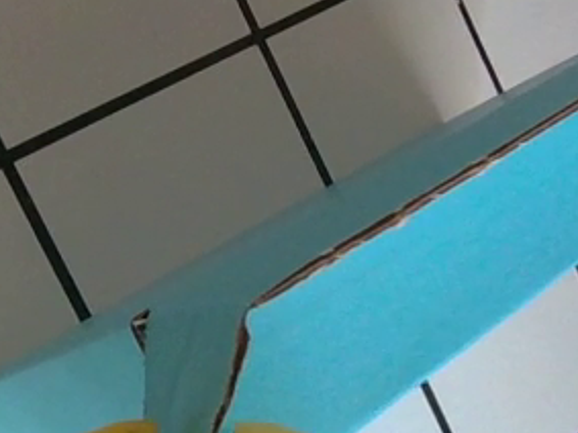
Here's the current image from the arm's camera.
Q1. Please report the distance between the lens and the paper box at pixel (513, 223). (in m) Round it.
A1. Around 0.14 m.

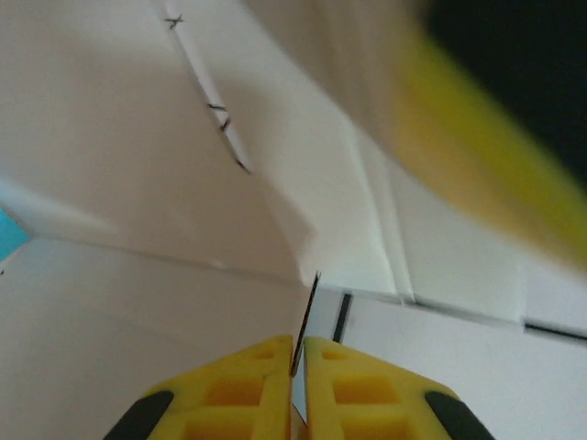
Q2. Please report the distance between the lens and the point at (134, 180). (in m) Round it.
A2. Around 0.13 m.

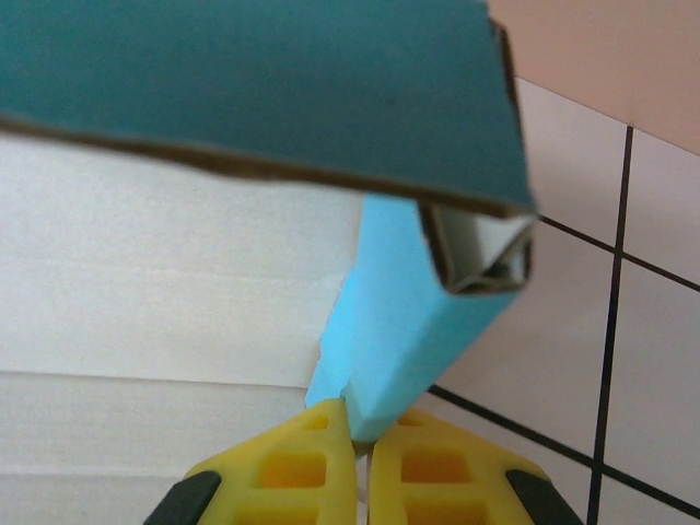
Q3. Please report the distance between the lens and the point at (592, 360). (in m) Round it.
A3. Around 0.17 m.

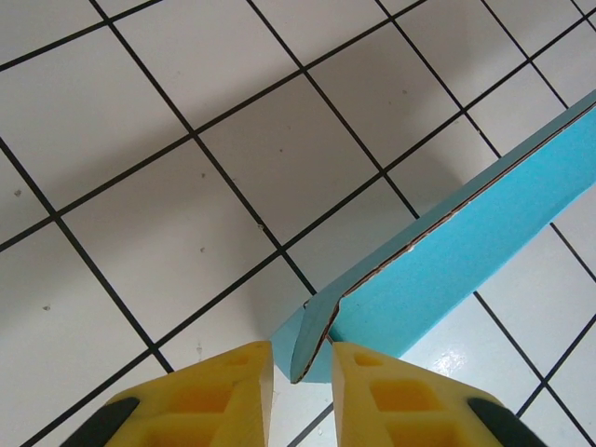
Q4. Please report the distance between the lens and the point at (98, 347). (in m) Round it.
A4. Around 0.21 m.

